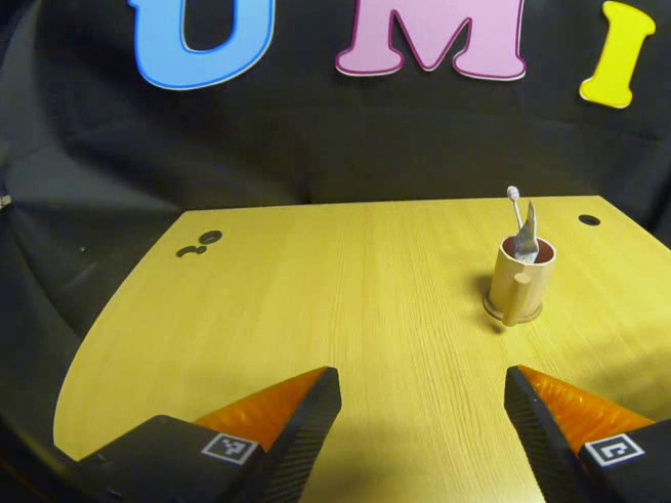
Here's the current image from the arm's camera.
For the point at <648, 389> and the point at <181, 250>, whose distance to the camera is larger? Tell me briefly.
The point at <181, 250> is the farther one.
Compute the depth of the point at <391, 66> in camera coordinates. Tell me briefly.
The point at <391, 66> sits about 0.475m away.
Are the camera and the point at <186, 201> separated by more than 0.51m? Yes or no?
yes
